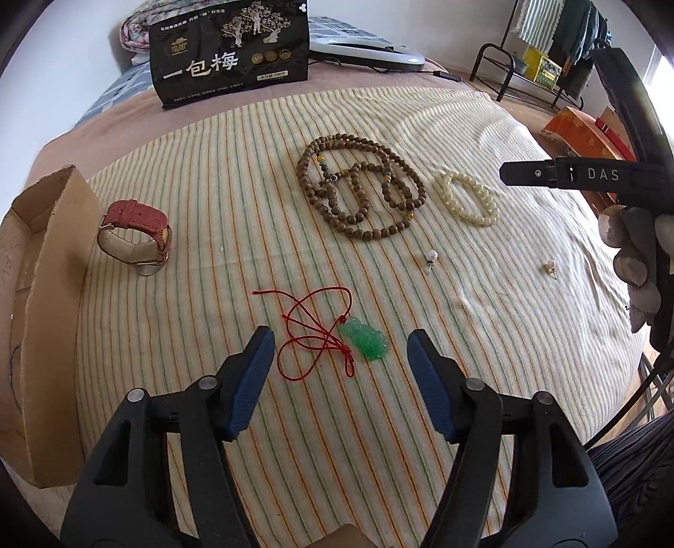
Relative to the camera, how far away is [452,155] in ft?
0.796

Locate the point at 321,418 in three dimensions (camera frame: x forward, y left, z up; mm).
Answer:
(123, 9, -82)

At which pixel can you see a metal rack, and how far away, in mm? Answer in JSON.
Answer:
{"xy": [501, 90], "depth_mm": 1189}

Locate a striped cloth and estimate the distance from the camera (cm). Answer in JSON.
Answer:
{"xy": [236, 177], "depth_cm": 20.2}

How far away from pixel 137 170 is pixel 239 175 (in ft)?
0.444

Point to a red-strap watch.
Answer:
(137,231)

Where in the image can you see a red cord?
[313, 326]

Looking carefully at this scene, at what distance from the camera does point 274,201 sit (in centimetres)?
19.0

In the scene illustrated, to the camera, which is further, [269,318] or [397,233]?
[397,233]

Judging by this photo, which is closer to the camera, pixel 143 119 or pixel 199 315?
pixel 199 315

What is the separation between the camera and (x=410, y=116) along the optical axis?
0.892 feet

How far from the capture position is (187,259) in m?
0.161

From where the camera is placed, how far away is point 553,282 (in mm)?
179

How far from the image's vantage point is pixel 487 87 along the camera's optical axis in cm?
137.0

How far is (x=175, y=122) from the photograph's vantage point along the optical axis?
0.254 m

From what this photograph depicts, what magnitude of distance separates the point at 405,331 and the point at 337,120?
0.227m

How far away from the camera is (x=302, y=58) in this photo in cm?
29.1

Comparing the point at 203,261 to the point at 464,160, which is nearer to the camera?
the point at 203,261

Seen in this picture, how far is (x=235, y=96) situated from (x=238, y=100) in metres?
0.019

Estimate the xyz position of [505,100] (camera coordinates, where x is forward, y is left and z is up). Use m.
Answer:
(1.316, -1.221, 1.210)

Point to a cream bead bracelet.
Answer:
[470, 197]

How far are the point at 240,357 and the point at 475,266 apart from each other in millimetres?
171

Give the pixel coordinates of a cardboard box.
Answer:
[46, 295]
